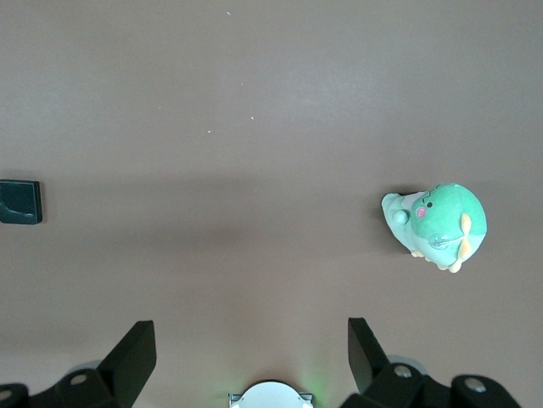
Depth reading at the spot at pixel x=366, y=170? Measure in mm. 623
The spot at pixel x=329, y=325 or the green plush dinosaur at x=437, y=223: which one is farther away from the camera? spot at pixel x=329, y=325
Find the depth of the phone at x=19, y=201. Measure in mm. 619
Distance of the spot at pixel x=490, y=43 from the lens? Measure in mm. 571
